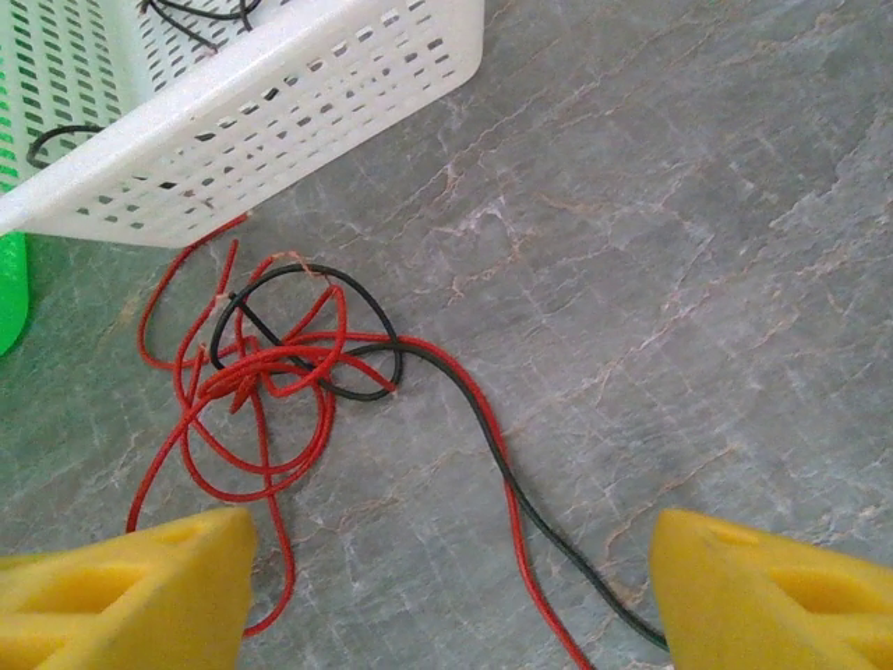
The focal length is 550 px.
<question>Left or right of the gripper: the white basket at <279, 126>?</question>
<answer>left</answer>
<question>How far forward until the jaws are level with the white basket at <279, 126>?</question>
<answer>16.2 centimetres</answer>
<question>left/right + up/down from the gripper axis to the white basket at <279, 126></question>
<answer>left by 6.9 centimetres, up by 5.1 centimetres</answer>
